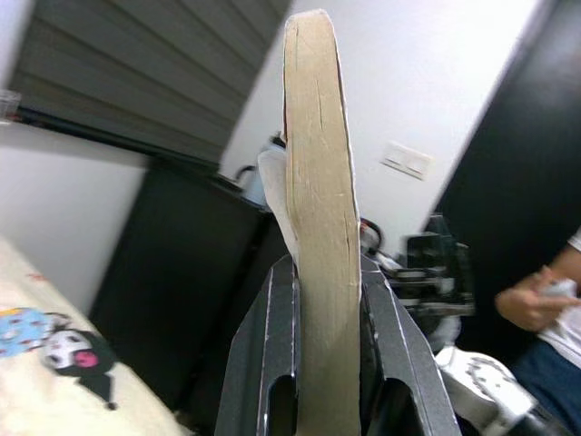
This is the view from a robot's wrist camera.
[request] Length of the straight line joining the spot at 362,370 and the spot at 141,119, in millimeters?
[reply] 1131 mm
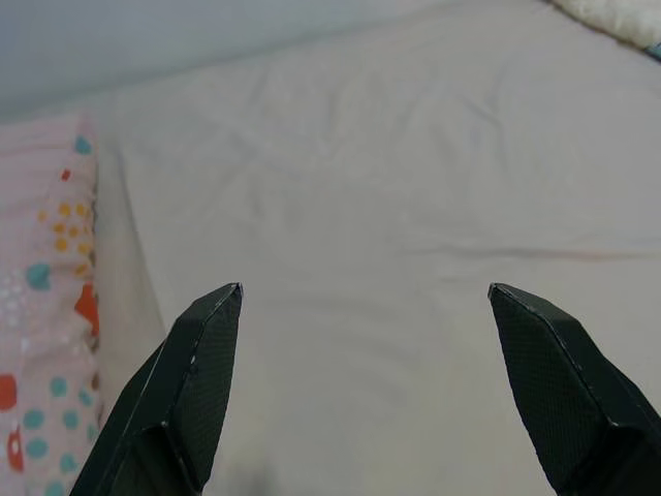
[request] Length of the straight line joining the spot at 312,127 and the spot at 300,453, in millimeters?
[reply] 442 mm
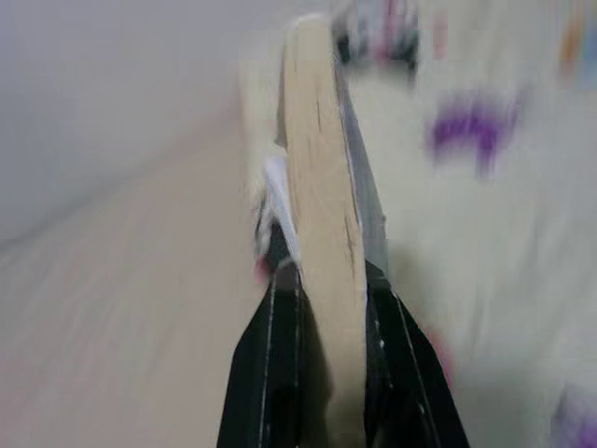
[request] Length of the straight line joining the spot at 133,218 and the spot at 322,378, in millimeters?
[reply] 851 mm
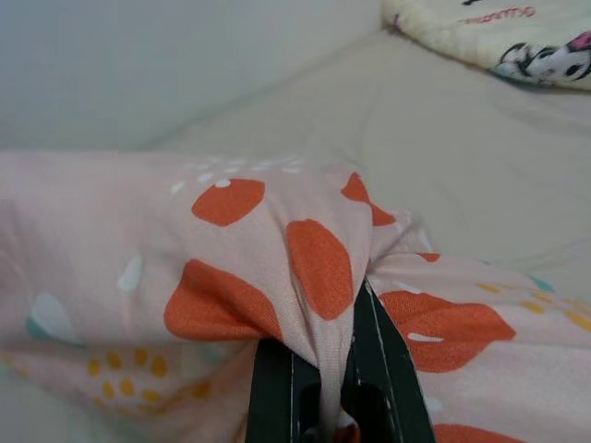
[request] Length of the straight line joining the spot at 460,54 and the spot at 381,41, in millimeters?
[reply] 227 mm
